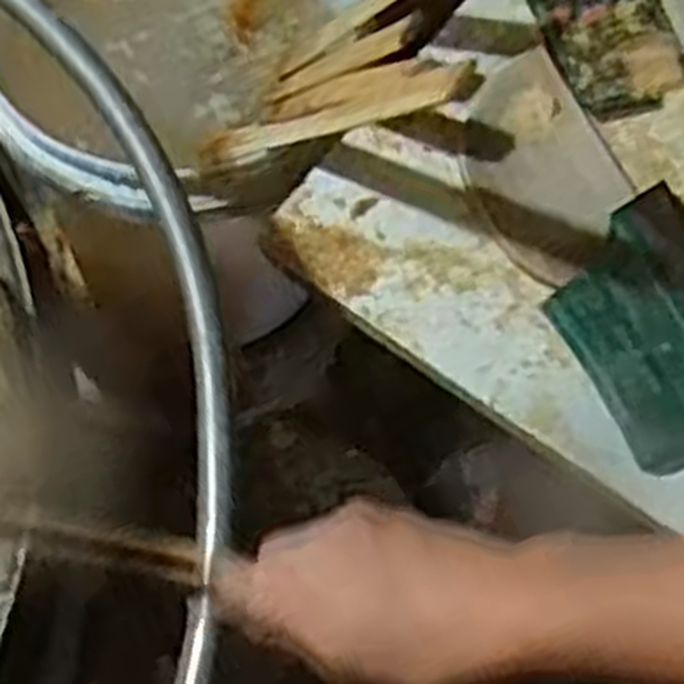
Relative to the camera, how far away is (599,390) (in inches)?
27.26

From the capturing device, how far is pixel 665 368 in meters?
0.696

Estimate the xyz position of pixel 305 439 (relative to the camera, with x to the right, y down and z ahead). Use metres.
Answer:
(-0.037, 0.099, 1.121)

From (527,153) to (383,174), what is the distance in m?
0.097

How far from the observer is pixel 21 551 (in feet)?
1.541

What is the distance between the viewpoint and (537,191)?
2.460 ft

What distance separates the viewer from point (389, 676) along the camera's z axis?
412 mm

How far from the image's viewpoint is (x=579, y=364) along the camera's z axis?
0.705 metres

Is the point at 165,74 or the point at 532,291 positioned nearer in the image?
the point at 532,291

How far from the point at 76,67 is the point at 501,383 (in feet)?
1.030

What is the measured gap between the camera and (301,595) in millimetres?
427

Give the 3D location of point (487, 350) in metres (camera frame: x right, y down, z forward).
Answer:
(0.092, 0.006, 0.709)

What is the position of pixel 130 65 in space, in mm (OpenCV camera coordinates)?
(-166, -216, 883)

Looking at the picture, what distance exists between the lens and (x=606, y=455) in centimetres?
68.2

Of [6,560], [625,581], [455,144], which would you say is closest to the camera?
[625,581]

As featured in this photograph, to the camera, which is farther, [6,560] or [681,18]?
[681,18]

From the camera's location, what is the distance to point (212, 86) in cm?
89.4

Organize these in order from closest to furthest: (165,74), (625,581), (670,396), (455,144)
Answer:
(625,581) < (670,396) < (455,144) < (165,74)

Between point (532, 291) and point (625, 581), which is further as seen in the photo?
point (532, 291)

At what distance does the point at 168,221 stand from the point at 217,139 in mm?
283

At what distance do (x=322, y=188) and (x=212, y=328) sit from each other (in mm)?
226

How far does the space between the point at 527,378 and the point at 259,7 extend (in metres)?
0.400

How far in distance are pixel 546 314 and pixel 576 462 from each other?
99 mm
